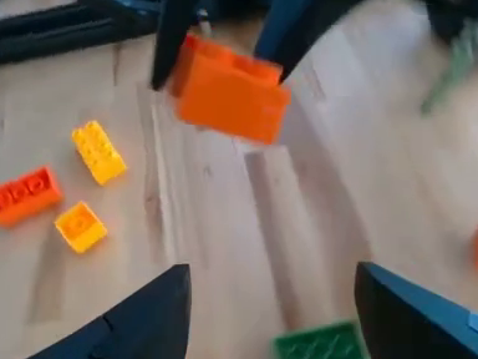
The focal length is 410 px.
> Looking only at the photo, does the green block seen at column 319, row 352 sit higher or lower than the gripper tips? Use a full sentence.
In the photo, the green block seen at column 319, row 352 appears lower than the gripper tips.
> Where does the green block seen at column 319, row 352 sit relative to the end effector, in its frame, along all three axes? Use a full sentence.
The arm brings its fingertips to the green block seen at column 319, row 352 by translating the gripper 47 mm to the right, 143 mm down and 142 mm forward.
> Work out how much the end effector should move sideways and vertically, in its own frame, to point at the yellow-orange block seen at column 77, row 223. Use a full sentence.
Aligning the claw with the yellow-orange block seen at column 77, row 223 in the gripper's own frame takes 157 mm to the left and 83 mm down.
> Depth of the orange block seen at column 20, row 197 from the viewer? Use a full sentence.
From the viewpoint of this photo, the orange block seen at column 20, row 197 is 381 mm away.
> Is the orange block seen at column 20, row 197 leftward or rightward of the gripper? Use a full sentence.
To grasp the orange block seen at column 20, row 197, the jaws have to slide left.
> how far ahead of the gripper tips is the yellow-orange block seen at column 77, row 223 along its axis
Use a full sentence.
The axial distance from the jaws to the yellow-orange block seen at column 77, row 223 is 238 mm.
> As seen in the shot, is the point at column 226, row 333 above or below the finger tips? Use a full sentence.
The point at column 226, row 333 appears below the finger tips in the shot.
